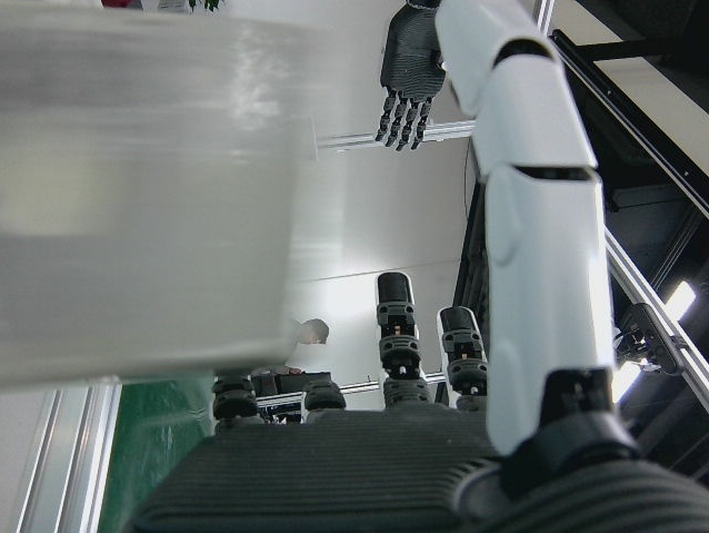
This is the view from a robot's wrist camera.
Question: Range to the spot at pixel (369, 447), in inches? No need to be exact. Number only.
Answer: 4

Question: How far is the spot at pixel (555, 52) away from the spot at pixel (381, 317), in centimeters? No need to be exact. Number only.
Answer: 14

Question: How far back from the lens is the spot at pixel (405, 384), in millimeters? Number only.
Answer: 206

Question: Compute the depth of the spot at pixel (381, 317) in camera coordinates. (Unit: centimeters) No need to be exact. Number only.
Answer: 24

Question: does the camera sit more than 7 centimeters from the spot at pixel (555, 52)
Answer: yes

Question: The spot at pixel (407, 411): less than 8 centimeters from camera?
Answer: no

